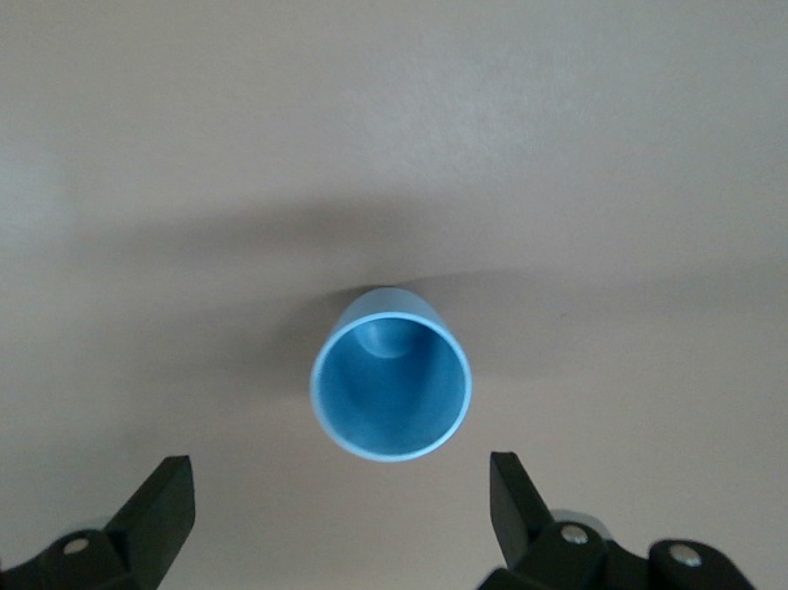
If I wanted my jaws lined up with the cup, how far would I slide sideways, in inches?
0.9 right
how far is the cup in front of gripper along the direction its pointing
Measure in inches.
6.6
